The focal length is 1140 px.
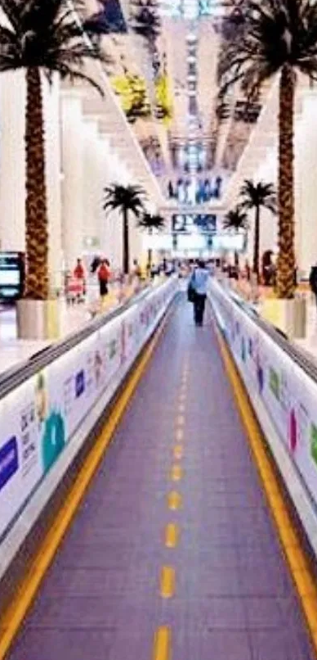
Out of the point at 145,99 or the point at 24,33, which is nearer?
the point at 24,33

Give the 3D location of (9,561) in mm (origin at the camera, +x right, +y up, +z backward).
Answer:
(-912, -1412, -7003)

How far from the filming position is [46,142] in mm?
38286

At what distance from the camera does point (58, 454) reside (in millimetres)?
9525

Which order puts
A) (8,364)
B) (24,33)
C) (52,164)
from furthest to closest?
1. (52,164)
2. (24,33)
3. (8,364)

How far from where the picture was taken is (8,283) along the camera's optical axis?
111 feet

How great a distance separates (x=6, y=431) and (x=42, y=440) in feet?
5.90

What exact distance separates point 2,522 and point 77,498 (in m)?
2.74

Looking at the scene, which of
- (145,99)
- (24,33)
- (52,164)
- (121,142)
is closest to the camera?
(24,33)

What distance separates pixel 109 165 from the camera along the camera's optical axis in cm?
7352

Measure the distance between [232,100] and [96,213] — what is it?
11.9m

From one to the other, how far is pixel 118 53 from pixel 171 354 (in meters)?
22.8

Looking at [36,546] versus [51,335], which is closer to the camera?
[36,546]

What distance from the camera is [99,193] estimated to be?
2558 inches

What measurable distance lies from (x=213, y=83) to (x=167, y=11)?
13490 millimetres

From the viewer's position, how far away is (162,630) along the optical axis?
6052 millimetres

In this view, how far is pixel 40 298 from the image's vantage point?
23.9 meters

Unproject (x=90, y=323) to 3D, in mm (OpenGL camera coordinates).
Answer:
(-1015, 103, -17029)

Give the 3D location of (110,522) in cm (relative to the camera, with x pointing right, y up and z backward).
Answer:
(-36, -144, -859)

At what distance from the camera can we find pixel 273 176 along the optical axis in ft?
231

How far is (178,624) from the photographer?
6.15 m

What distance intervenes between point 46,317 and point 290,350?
13.1m

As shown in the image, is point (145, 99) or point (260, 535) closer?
point (260, 535)
